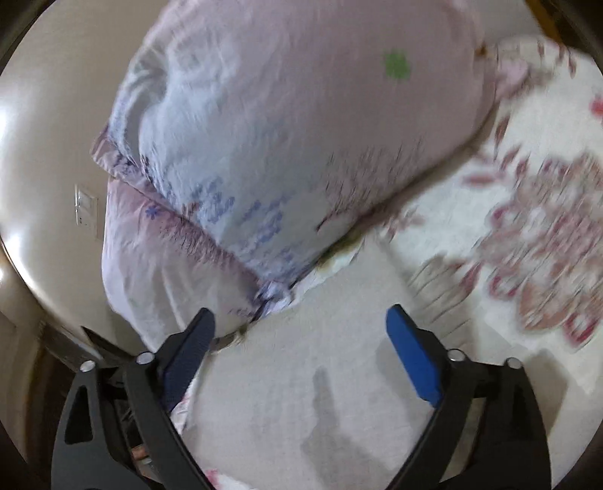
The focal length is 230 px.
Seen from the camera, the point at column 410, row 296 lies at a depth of 15 cm.
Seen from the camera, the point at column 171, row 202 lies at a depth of 28 cm.
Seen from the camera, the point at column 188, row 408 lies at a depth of 42 cm.
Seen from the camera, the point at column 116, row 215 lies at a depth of 29 cm.
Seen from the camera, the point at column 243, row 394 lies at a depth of 27 cm.
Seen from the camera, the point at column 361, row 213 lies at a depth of 23 cm.
